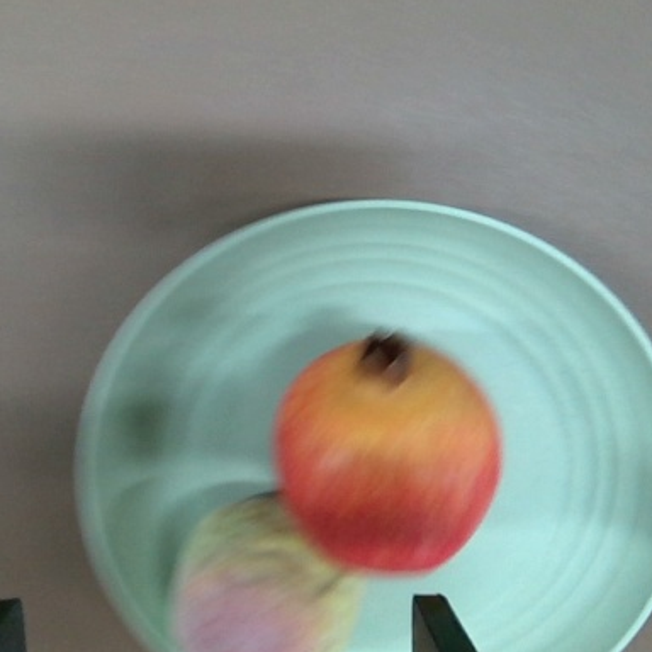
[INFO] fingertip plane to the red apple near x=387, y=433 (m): 0.036
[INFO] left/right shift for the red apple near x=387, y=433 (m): 0.048 right
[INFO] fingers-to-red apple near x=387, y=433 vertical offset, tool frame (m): 0.037 up
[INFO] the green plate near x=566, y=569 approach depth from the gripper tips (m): 0.098
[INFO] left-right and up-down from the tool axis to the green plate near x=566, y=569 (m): 0.135 right, 0.033 down
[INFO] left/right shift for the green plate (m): 0.135 right
